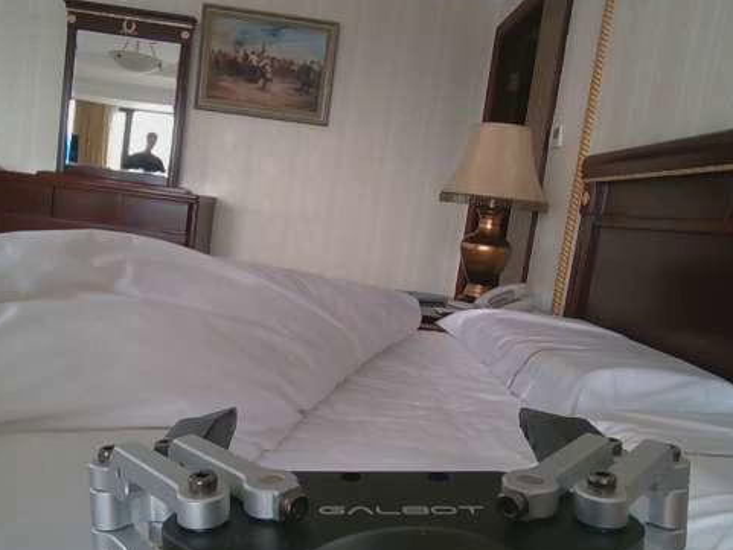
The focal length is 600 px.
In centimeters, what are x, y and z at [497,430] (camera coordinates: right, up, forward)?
(22.5, -26.9, 103.0)

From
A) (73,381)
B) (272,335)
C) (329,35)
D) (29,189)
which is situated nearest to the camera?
(73,381)

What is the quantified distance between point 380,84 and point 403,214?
79.3cm

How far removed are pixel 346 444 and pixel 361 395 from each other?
0.247m

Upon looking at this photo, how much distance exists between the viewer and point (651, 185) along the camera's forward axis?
1.612 m

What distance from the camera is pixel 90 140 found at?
11.414 ft

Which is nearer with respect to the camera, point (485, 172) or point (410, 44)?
point (485, 172)

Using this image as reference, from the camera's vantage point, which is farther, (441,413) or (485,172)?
(485,172)

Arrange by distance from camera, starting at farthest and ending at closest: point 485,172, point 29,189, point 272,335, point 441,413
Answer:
point 29,189 > point 485,172 > point 441,413 > point 272,335

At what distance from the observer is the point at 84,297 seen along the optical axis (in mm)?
608

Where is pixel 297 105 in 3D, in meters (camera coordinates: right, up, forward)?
(-0.414, 1.016, 3.584)

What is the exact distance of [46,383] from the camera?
1.716 ft

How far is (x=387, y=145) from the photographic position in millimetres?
3662

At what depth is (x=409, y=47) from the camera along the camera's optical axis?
11.817 feet

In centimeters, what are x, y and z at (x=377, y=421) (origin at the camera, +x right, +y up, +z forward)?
(1.7, -24.7, 100.3)

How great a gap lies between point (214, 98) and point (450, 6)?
1515mm

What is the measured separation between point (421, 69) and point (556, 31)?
1191mm

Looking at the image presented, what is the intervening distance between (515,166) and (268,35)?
1942 millimetres

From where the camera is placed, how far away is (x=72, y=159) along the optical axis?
11.414 ft

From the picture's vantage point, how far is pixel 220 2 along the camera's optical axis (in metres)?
3.484

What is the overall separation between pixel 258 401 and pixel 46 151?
11.233 feet

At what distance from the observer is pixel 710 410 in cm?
111.0

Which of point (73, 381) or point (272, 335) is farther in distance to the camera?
point (272, 335)
